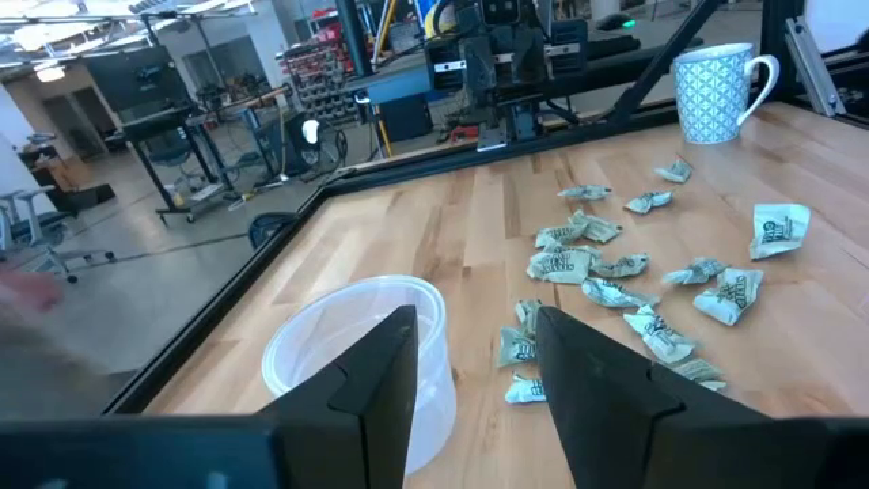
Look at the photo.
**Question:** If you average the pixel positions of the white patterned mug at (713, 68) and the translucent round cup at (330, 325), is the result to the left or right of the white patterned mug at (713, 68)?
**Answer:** left

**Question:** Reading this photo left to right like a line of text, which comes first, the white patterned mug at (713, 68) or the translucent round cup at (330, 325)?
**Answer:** the translucent round cup

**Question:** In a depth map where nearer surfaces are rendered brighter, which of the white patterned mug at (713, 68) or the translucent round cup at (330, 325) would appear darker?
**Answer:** the white patterned mug

